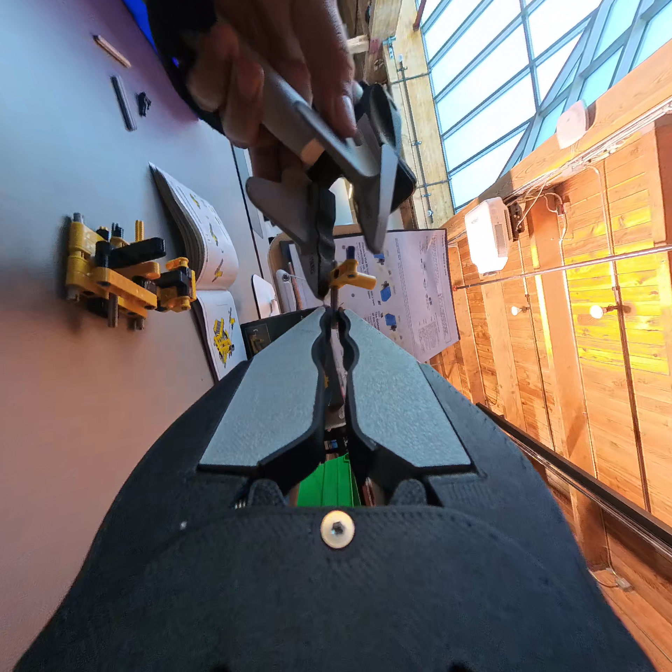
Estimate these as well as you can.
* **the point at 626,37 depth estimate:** 303 centimeters.
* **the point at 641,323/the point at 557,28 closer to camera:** The point at 641,323.
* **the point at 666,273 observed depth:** 204 centimeters.
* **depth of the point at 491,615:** 4 centimeters.
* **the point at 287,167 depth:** 18 centimeters.
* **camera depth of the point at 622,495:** 278 centimeters.
